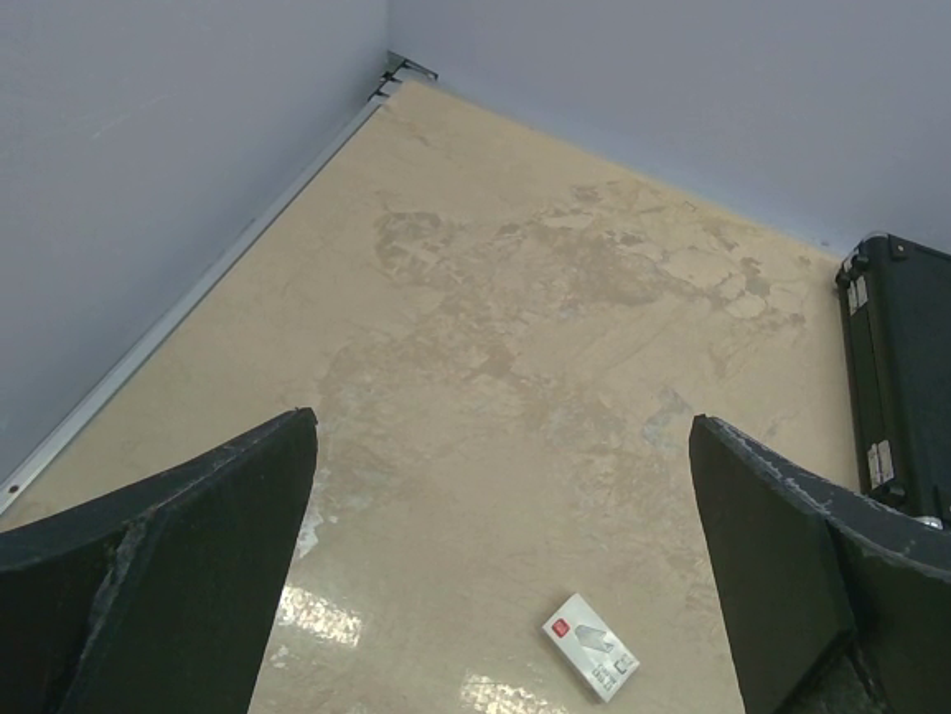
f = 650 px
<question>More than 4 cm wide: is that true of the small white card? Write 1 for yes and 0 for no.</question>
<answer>0</answer>
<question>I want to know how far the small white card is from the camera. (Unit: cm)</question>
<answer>37.0</answer>
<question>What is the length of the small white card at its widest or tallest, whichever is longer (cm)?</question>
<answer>5.3</answer>
